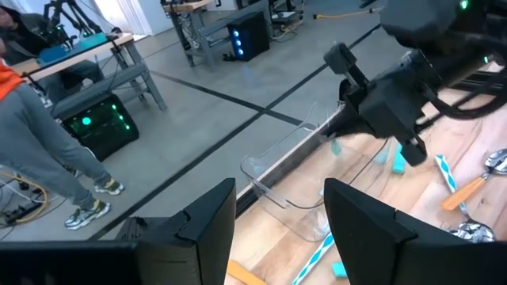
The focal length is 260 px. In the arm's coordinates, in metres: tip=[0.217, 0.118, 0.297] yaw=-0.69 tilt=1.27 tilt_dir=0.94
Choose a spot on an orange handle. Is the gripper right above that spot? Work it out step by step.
Orange handle: pixel (451, 202)
Spot straight below the gripper: below the picture
Offset right in the picture ≈ 0.243 m
Offset up in the picture ≈ 0.188 m
Picture right, in the arm's axes = (cos(yaw), sin(yaw)) = (cos(-0.69), sin(-0.69)) = (0.771, -0.637)
Picture up, in the arm's axes = (-sin(yaw), cos(yaw)) = (0.637, 0.771)
Move = offset right · picture right + offset up · picture up = 0.243 · (0.771, -0.637) + 0.188 · (0.637, 0.771) = (0.307, -0.010) m
Target = tip + move = (0.217, 0.118) + (0.307, -0.010) = (0.524, 0.108) m
Length of the move = √(0.307² + (-0.010)²) = 0.307 m
Lined up (within 0.02 m)? 0.307 ≥ 0.02, so no
